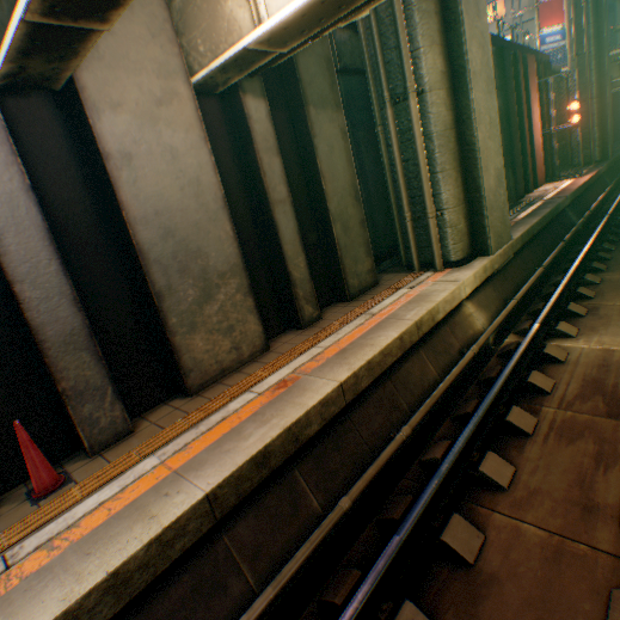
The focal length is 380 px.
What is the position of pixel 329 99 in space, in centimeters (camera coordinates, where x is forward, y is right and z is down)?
(735, 39, -414)

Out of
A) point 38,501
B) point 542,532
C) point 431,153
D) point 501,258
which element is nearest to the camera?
point 542,532

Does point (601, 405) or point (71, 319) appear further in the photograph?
point (601, 405)

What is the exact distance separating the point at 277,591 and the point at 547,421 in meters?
3.89

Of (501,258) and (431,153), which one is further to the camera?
(501,258)

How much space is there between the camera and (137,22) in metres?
4.80

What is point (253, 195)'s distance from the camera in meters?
6.58

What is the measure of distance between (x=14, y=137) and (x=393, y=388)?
5617mm

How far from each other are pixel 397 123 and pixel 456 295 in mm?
4034

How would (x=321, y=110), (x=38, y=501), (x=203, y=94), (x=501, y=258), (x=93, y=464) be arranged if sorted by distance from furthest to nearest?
(x=501, y=258)
(x=321, y=110)
(x=203, y=94)
(x=93, y=464)
(x=38, y=501)

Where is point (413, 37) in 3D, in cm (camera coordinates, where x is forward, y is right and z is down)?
(733, 207, -541)

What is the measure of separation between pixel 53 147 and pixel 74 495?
3.87 metres

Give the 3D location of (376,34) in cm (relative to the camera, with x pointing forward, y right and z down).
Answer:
(744, 135, -555)

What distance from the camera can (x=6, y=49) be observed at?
3.45 metres

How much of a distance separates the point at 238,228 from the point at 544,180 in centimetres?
1936

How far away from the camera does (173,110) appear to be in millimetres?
5173

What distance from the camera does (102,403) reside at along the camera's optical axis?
4.68 meters

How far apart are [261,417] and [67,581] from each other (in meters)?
2.13

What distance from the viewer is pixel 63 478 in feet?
14.1

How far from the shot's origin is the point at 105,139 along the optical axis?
4.60 meters

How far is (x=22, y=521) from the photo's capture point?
12.5ft

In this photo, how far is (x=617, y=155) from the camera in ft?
83.0
